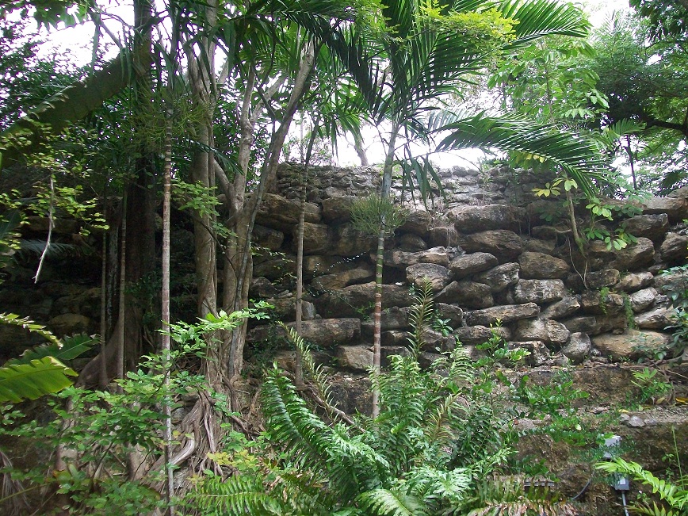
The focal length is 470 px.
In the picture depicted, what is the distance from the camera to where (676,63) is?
5.63 meters

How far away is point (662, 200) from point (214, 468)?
5622mm

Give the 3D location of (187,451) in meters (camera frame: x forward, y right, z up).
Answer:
(3.32, -1.10, -1.36)

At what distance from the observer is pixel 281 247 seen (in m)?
5.46

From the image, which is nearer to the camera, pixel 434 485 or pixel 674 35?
pixel 434 485

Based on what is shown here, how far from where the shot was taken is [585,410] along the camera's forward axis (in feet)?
12.5

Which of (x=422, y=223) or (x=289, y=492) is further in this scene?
(x=422, y=223)

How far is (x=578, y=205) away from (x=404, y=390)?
4225 millimetres

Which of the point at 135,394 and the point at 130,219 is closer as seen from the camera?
the point at 135,394

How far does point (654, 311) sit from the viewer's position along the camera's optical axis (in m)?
5.17

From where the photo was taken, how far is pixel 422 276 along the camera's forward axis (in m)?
5.13

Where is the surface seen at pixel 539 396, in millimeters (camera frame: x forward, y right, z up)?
(2938, 1212, -861)

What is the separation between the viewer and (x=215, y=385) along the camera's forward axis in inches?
151

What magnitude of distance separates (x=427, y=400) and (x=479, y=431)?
1.05 ft

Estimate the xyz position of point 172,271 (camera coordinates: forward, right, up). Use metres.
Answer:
(4.92, -1.78, -0.14)

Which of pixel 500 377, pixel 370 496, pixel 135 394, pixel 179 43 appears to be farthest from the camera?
pixel 179 43

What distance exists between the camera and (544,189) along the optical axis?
218 inches

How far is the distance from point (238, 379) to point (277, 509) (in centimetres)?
210

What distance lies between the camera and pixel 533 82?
17.3ft

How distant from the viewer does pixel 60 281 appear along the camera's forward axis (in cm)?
531

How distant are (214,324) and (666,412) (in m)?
3.72

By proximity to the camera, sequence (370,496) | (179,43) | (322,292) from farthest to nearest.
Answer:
(322,292)
(179,43)
(370,496)

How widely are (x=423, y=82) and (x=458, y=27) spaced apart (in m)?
0.54
